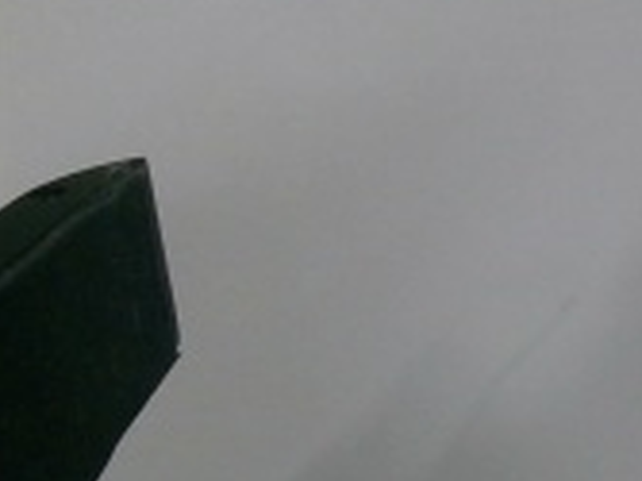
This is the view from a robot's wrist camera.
- range to the spot at column 190, row 440: 14 cm
- range to the spot at column 274, row 44: 19 cm
- range to the spot at column 290, row 140: 18 cm
- range to the spot at column 390, row 182: 17 cm
- range to the spot at column 186, row 379: 15 cm
- range to the spot at column 132, row 236: 9 cm
- the spot at column 497, row 186 range from camera: 17 cm
